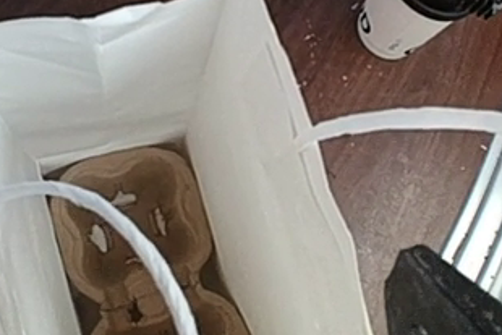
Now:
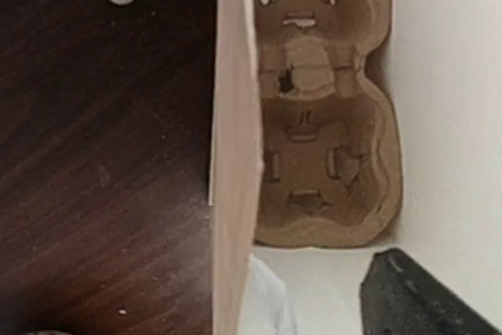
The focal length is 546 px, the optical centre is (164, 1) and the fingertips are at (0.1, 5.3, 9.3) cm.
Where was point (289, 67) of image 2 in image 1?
[132, 299]
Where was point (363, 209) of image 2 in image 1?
out of view
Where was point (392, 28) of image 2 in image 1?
[214, 241]
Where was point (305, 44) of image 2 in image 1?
[141, 277]
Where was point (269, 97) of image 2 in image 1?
[123, 330]
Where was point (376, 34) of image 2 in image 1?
[202, 251]
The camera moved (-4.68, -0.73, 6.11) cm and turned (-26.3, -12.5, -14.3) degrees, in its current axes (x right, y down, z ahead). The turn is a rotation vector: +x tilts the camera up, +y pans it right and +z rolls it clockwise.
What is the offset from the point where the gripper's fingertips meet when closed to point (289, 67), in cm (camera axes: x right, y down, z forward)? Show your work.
Same point in image 1: (132, 299)
Lens distortion: too large to triangulate
Depth ≈ 32.8 cm
Right of the camera = (x - centre x) * depth / focal length = (289 - 164) * 32.8 / 546 = 7.5 cm
Down from the camera = (y - centre y) * depth / focal length = (67 - 1) * 32.8 / 546 = 4.0 cm
Offset = (right, down, depth) - fingertips = (7.5, 4.0, 32.8) - (0.1, 5.3, 9.3) = (7.4, -1.3, 23.5) cm
Between the fingers? no
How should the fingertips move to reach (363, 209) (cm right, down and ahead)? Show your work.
Same point in image 1: out of view, so can't triangulate
Depth ≈ 29.4 cm
Right of the camera ≈ 11.8 cm
Down from the camera ≈ 12.4 cm
Offset = (right, down, depth) - fingertips = (11.8, 12.4, 29.4) - (0.1, 5.3, 9.3) = (11.7, 7.1, 20.1) cm
Between the fingers? no
